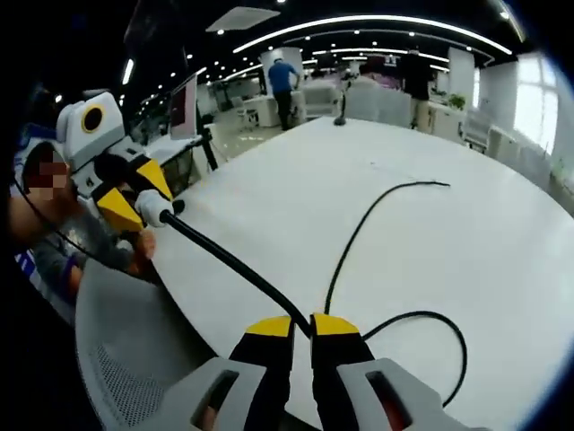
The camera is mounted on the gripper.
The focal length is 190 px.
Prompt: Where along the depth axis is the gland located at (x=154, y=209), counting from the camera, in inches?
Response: It's roughly 3.8 in from the lens.

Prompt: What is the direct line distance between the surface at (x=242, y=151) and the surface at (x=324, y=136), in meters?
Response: Estimated: 2.588 m.

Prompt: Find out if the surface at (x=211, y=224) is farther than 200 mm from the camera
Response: Yes.

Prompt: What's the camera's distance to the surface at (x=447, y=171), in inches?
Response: I'd estimate 18.4 in.

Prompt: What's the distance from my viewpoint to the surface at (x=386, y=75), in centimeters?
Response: It's about 221.5 cm away.

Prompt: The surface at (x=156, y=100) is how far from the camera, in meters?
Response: Depth: 3.600 m.

